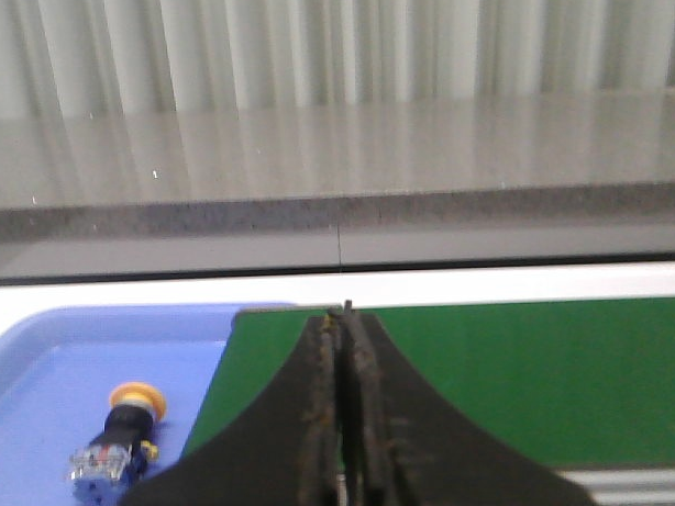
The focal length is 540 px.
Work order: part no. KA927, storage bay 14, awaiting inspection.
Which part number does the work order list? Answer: KA927
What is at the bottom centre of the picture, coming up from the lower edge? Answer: It is the dark gripper, which narrows to a point towards the top.
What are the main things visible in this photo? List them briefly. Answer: Blue tray, small dark object with an orange end, green panel, dark gripper, stone-like ledge, pale ridged backdrop
Would the point at x=451, y=278 be farther from the viewpoint than the blue tray near x=53, y=361? Answer: yep
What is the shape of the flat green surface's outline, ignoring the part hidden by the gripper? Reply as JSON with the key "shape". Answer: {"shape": "rectangular"}
